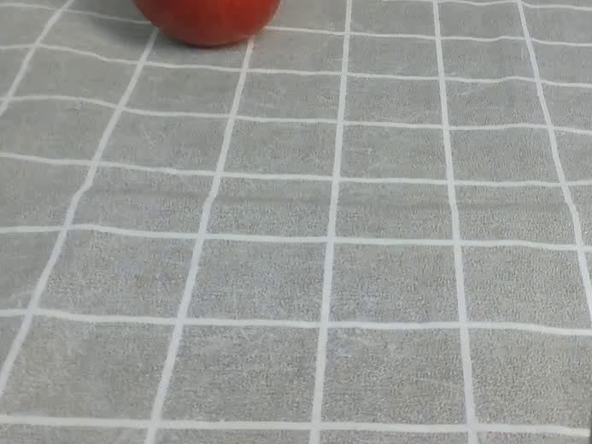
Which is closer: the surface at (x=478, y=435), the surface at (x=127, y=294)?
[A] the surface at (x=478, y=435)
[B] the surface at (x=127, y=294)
[A]
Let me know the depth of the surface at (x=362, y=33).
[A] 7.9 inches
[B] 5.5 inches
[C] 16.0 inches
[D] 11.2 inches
[C]
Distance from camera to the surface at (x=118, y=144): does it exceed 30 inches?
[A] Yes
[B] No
[B]
